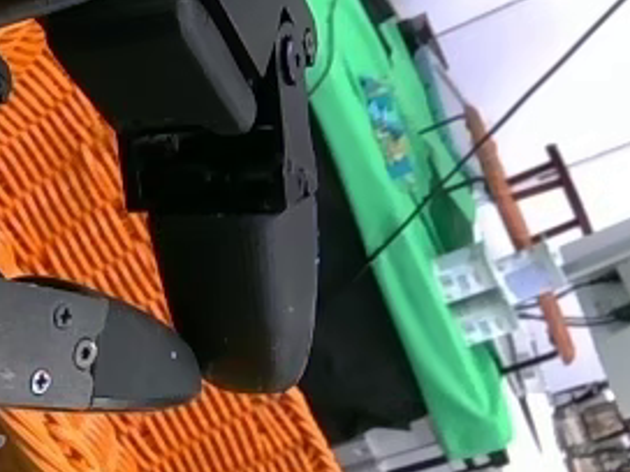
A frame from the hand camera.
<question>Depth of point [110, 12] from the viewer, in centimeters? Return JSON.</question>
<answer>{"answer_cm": 10.7}</answer>
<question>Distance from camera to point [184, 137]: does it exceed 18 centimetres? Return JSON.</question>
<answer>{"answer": false}</answer>
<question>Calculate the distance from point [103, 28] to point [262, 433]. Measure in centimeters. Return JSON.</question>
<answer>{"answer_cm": 34.0}</answer>
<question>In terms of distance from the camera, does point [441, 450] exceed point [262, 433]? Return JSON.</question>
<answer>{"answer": true}</answer>
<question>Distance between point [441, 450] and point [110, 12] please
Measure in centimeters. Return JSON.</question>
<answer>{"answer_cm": 94.7}</answer>
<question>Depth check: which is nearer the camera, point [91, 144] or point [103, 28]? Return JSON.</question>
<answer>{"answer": "point [103, 28]"}</answer>
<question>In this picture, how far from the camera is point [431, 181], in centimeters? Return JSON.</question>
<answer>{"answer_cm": 118.7}</answer>
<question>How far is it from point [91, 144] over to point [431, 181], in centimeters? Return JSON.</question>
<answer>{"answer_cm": 84.0}</answer>
